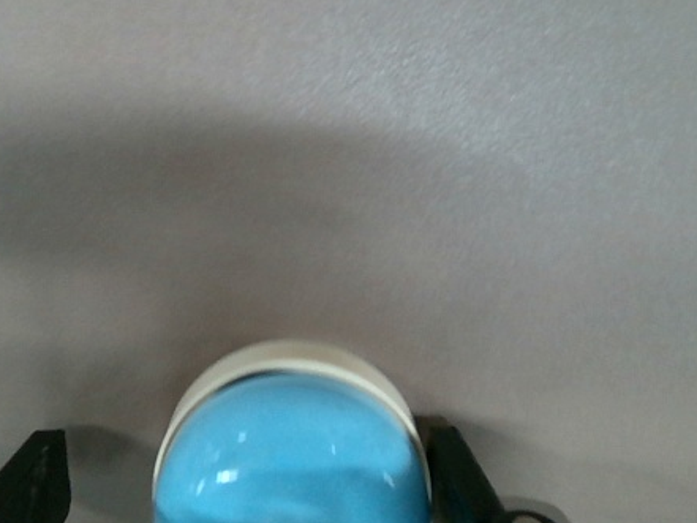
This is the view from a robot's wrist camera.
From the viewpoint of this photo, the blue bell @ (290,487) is 12 cm away.
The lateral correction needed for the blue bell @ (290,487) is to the right.
